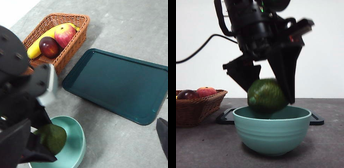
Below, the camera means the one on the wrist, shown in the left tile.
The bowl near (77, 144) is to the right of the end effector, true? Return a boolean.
False
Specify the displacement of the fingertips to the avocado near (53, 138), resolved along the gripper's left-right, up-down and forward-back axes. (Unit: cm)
Left by 6.3cm, then down by 10.5cm, then forward by 11.4cm.
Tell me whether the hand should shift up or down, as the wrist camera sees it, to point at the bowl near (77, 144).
Down.
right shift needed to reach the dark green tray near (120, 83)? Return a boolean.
True
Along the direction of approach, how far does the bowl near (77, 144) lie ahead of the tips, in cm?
~18.7cm.
